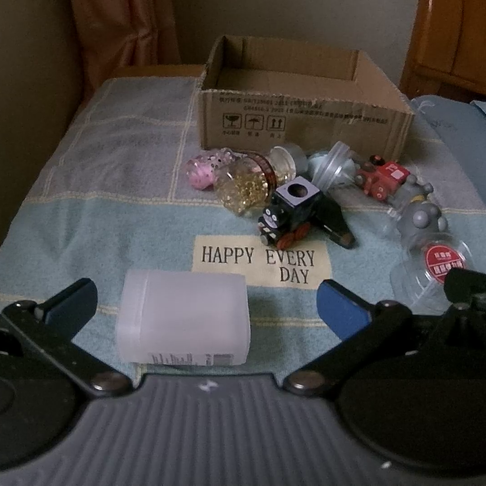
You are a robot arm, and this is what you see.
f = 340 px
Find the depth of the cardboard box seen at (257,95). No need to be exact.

I'd estimate 33cm.

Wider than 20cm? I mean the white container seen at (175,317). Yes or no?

no

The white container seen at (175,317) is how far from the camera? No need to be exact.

Roughly 20cm from the viewpoint.

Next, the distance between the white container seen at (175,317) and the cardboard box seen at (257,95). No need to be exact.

About 23cm.

